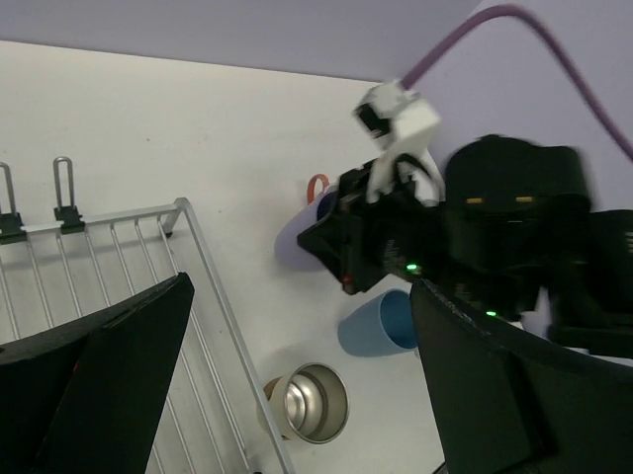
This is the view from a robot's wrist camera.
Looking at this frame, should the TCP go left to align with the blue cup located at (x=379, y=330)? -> No
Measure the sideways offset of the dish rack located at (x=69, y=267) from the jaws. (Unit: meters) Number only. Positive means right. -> -0.25
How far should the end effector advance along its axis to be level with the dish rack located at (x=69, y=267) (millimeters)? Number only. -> 147
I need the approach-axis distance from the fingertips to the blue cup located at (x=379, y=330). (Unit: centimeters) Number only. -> 13
